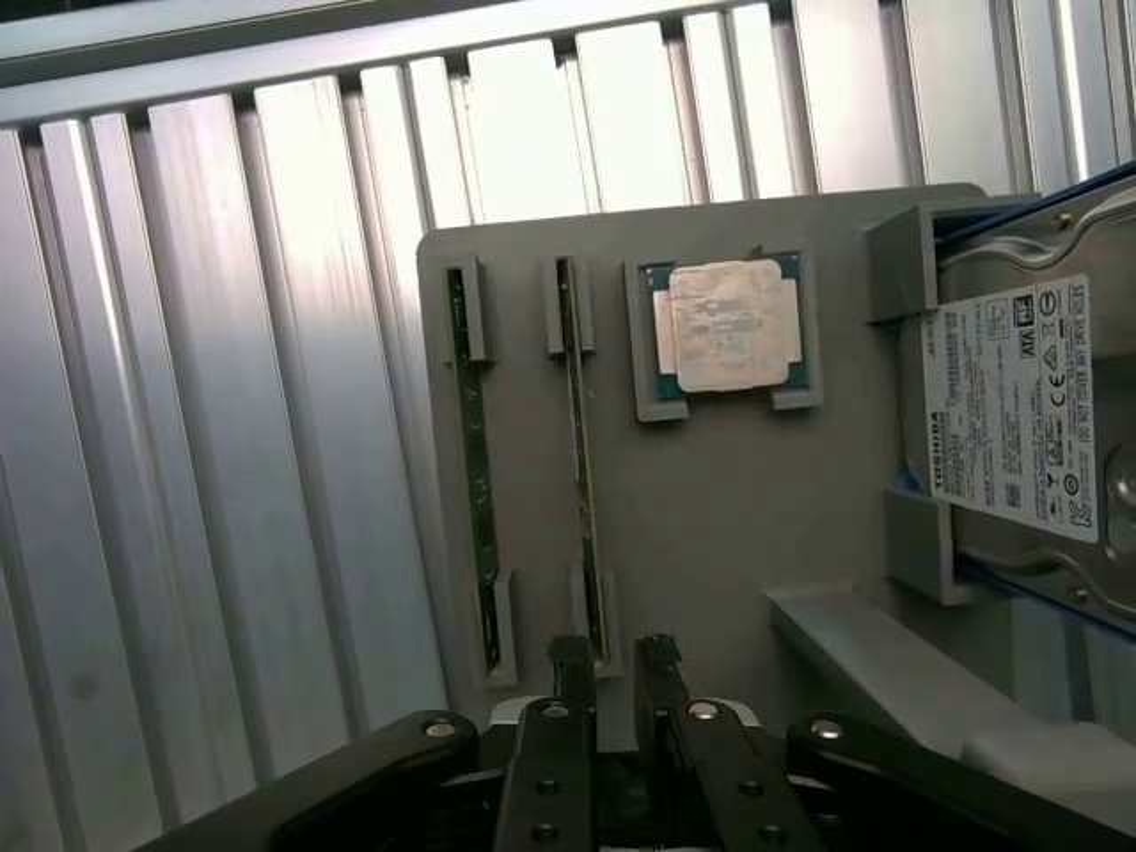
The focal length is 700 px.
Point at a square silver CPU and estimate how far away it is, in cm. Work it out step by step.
Pixel: (730, 329)
Edges: (730, 261), (738, 388)
Size in pixels = √((738 − 730)² + (388 − 261)²) = 127 px
Actual size ≈ 4.3 cm
Distance = focal length × actual size / size in pixels = 700 × 4.3 / 127 = 23.7 cm
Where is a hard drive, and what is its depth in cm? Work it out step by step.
Pixel: (1030, 426)
Edges: (1017, 217), (1017, 584)
Size in pixels = 584 − 217 = 367 px
Actual size ≈ 10.1 cm
Distance = focal length × actual size / size in pixels = 700 × 10.1 / 367 = 19.3 cm
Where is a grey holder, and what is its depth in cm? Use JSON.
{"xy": [712, 517], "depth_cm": 25.5}
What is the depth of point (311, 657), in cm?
26.7
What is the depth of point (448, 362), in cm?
23.4
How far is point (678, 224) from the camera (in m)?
0.249
